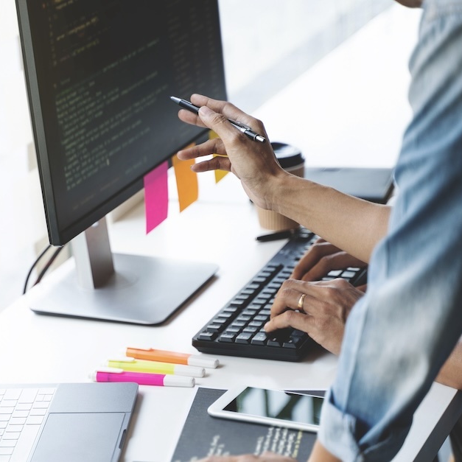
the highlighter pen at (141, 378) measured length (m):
0.12
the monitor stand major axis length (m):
0.25
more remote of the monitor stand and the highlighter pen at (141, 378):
monitor stand
